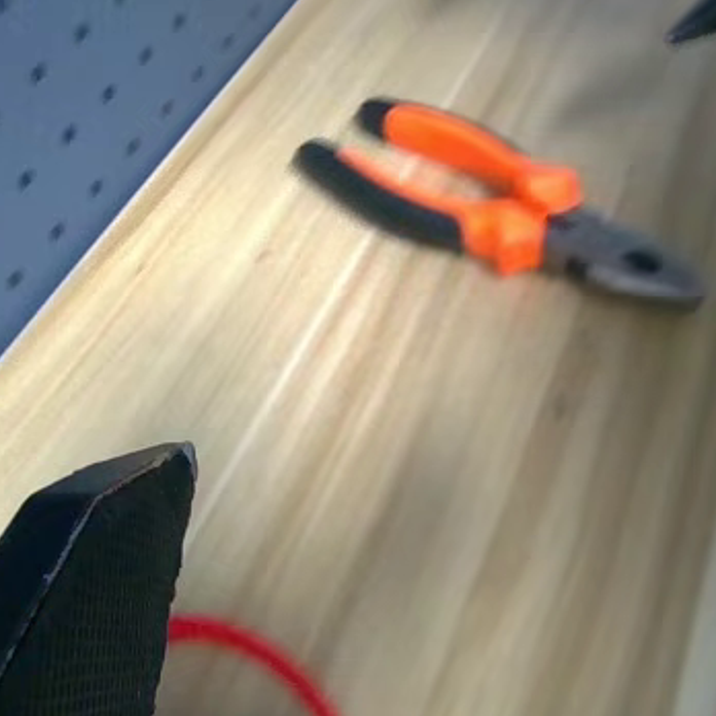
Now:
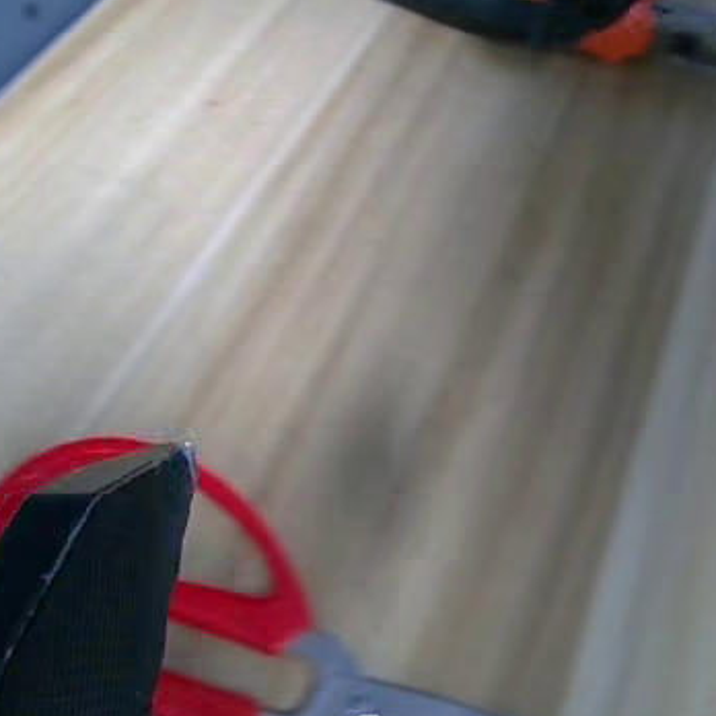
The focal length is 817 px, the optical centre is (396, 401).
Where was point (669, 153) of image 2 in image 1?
out of view
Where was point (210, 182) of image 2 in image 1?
[265, 336]
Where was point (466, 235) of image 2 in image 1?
[516, 368]
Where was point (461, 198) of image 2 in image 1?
[510, 328]
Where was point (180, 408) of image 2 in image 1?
[242, 575]
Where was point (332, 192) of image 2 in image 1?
[381, 335]
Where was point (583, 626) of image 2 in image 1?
out of view
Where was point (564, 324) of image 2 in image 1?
[621, 456]
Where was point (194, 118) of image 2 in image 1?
[249, 272]
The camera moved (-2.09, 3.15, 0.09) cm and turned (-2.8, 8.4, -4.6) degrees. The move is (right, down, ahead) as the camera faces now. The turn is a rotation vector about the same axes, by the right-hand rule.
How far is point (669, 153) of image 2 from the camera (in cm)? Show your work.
Same point in image 1: out of view, so can't triangulate
Depth by eye: about 28.5 cm
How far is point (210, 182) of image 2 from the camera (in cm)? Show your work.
Same point in image 1: (265, 336)
Lens distortion: small
Corrected for the turn = (265, 336) rotated by (2.8, -8.4, 4.6) degrees = (145, 277)
Disparity in y = 277 - 182 = 95 px
Pixels from centre = 277 - 401 = -124 px
Depth = (focal length * move down - pixels from centre * move ahead) / disparity = (817 * 3.15 - (-124) * 0.09) / 95 = (2573.55 - (-11.16)) / 95 = 2584.71 / 95 = 27.2 cm
